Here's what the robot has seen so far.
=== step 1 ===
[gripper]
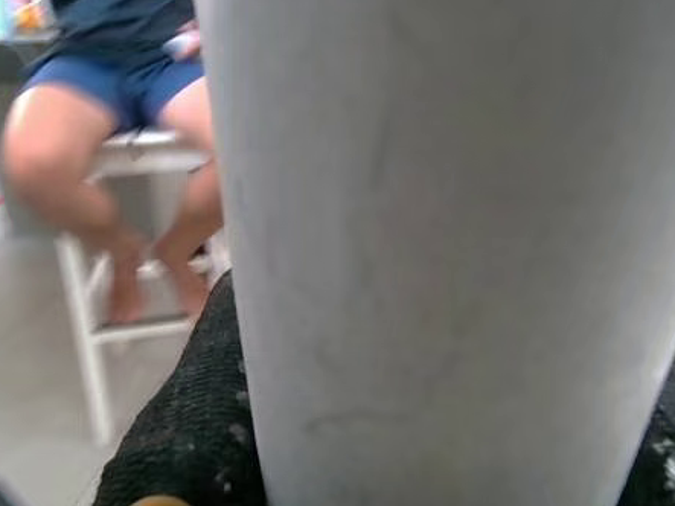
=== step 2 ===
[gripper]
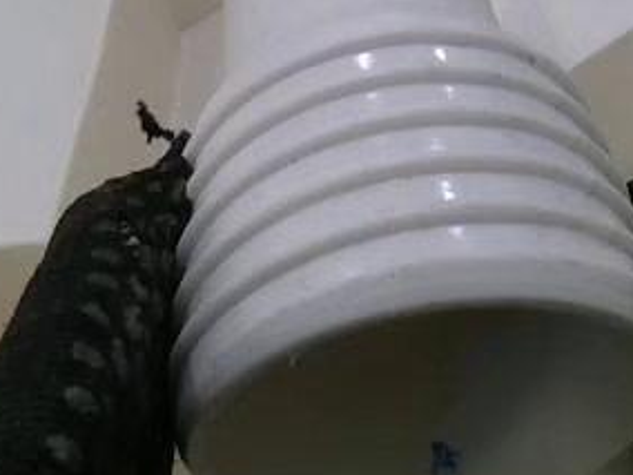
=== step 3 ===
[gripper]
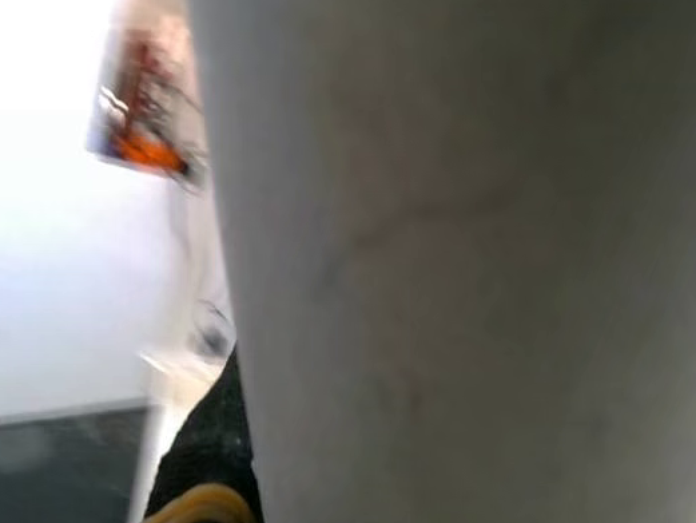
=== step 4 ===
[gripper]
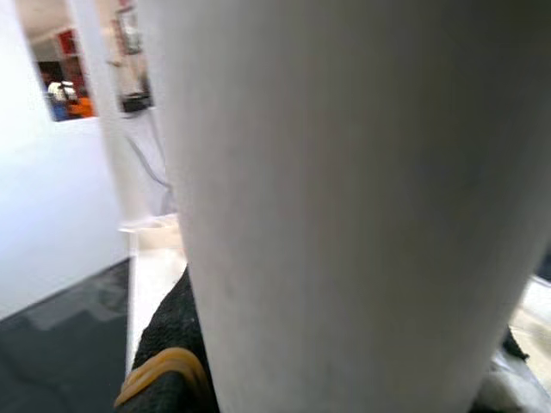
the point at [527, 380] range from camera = 0.06 m.
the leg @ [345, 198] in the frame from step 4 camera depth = 0.05 m.
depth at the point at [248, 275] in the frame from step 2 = 0.07 m.
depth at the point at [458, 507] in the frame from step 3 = 0.06 m.
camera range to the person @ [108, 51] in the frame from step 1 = 1.07 m.
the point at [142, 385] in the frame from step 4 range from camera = 0.06 m.
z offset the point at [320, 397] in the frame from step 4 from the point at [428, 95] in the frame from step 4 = 0.02 m.
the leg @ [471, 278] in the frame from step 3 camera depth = 0.05 m.
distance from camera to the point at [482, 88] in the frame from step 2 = 0.08 m.
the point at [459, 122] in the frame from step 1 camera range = 0.05 m.
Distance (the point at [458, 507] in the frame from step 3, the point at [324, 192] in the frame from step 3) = 0.04 m.
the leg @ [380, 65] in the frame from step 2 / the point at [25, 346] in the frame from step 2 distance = 0.04 m.
